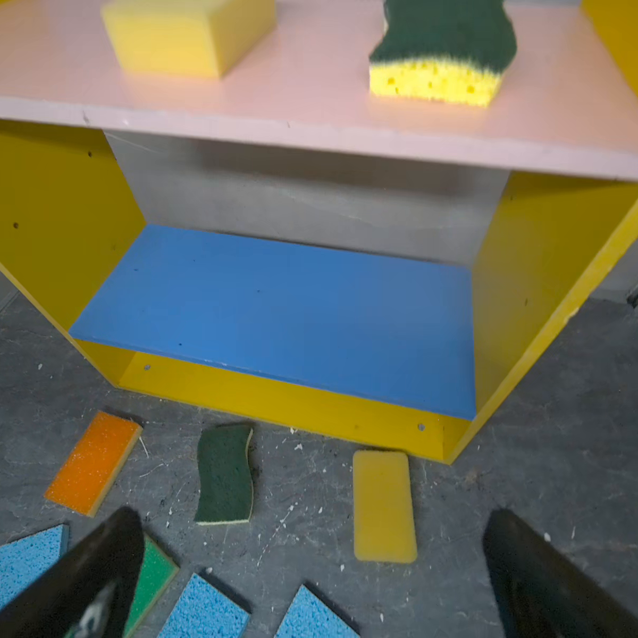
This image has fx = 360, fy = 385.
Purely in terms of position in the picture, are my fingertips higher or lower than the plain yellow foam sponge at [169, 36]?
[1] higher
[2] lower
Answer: [2] lower
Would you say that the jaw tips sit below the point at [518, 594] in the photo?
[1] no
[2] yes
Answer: [1] no
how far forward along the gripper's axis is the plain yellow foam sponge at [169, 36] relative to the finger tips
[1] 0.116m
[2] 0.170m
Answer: [2] 0.170m
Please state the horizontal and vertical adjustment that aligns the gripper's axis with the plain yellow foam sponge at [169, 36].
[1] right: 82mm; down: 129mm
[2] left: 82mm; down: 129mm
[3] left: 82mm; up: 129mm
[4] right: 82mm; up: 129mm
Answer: [3] left: 82mm; up: 129mm
